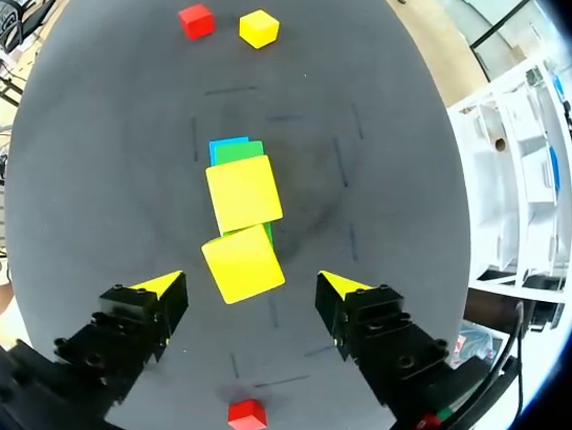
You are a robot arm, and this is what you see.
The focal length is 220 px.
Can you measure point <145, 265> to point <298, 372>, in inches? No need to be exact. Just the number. 7
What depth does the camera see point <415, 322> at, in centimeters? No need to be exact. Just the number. 22
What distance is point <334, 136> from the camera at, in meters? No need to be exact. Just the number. 0.20
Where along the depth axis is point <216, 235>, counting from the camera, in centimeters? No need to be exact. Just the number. 18
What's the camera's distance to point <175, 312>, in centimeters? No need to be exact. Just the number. 9
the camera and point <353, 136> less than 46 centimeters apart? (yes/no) Yes.
